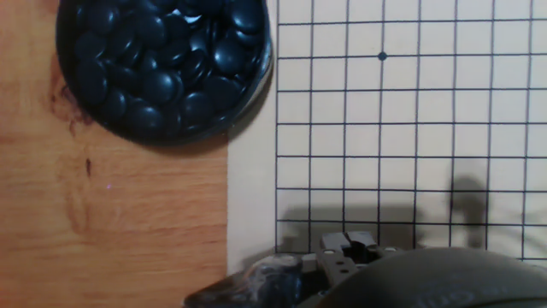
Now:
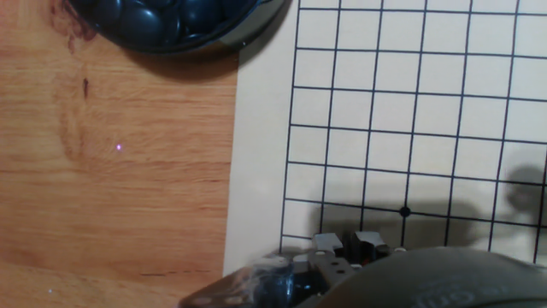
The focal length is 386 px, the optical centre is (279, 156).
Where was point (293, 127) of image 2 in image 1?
[279, 191]
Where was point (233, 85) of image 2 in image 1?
[225, 157]
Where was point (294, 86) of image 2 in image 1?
[277, 156]
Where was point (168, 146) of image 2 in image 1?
[169, 214]
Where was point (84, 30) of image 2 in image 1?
[84, 115]
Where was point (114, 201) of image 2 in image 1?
[122, 268]
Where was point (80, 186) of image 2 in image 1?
[88, 256]
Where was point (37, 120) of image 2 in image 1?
[42, 199]
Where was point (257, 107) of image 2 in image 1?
[247, 175]
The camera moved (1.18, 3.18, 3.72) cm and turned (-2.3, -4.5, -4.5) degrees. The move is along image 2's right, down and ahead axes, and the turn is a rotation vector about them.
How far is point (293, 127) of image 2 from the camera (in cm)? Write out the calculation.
In image 1: (279, 191)
Lens distortion: small
Without the rotation = (279, 191) rotated by (2.3, 4.5, 4.5) degrees = (307, 177)
Disparity in y = 177 − 127 = 50 px
Pixels from centre = 177 − 156 = 21 px
Depth = (focal length × move down − pixels from centre × move ahead) / disparity = (386 × 3.18 − 21 × 3.72) / 50 = (1227.48 − 78.12) / 50 = 1149.36 / 50 = 23.0 cm
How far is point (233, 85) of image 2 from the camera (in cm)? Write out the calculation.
In image 1: (225, 157)
Lens distortion: small
Without the rotation = (225, 157) rotated by (2.3, 4.5, 4.5) degrees = (256, 139)
Disparity in y = 139 − 85 = 54 px
Pixels from centre = 139 − 156 = -17 px
Depth = (focal length × move down − pixels from centre × move ahead) / disparity = (386 × 3.18 − (-17) × 3.72) / 54 = (1227.48 − (-63.24)) / 54 = 1290.72 / 54 = 23.9 cm
